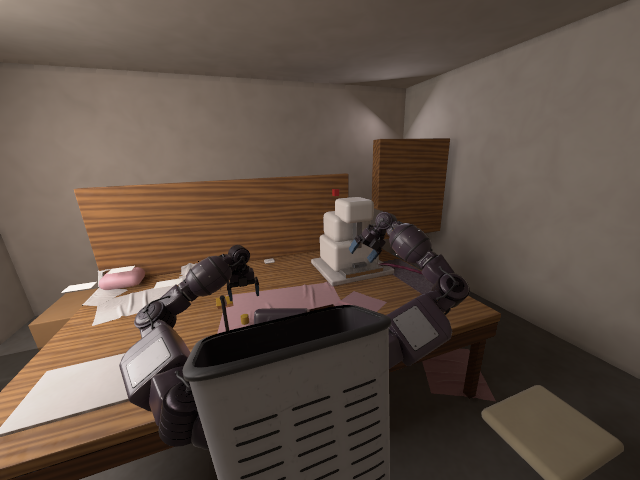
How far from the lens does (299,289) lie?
2081 mm

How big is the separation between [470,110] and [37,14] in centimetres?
389.1

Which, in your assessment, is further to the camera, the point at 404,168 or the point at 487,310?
the point at 404,168

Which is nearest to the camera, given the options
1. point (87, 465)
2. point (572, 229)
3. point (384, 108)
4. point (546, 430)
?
point (87, 465)

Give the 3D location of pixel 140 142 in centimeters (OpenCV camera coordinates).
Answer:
(-210.9, -114.5, 305.4)

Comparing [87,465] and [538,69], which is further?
[538,69]

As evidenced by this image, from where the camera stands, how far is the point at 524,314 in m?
2.78

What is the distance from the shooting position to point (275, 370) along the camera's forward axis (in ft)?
1.24

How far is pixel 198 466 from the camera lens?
5.050ft

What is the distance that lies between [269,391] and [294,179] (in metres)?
2.40

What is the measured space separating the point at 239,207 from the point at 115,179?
1773 mm

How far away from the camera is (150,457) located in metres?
1.59

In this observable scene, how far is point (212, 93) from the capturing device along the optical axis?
124.65 inches

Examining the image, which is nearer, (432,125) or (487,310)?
(487,310)

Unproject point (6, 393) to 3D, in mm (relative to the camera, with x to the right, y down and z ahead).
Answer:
(-1460, 715, 1210)

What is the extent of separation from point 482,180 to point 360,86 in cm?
213.9

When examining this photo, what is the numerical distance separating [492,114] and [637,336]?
232.7 centimetres

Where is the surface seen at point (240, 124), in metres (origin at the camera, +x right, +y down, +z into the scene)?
(-1.028, -1.494, 3.361)

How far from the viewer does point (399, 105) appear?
404.5 centimetres

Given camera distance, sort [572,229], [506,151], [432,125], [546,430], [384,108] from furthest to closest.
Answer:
[384,108]
[432,125]
[506,151]
[572,229]
[546,430]

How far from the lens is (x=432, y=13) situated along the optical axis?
1.90 m

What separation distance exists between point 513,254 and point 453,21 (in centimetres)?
227.1

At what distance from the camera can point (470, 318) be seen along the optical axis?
1.64 metres
